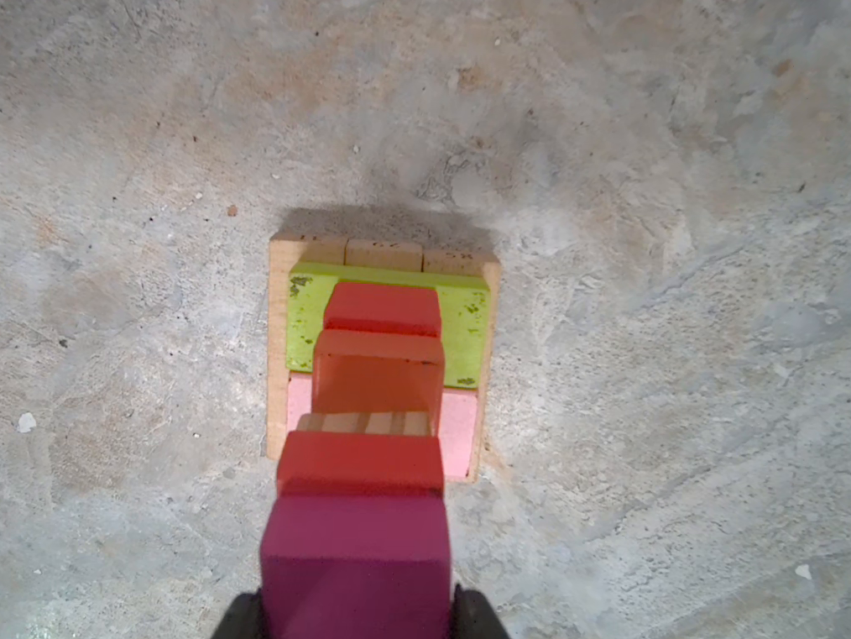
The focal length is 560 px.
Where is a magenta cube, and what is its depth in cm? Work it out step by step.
Position in the image: (350, 552)
Endpoints: (263, 605), (450, 605)
Apparent size = 450 - 263 = 187 px
Actual size ≈ 2.9 cm
Depth = focal length * actual size / apparent size = 560 * 2.9 / 187 = 8.7 cm
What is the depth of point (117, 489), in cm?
22.8
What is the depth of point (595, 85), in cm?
17.6
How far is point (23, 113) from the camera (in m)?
0.190
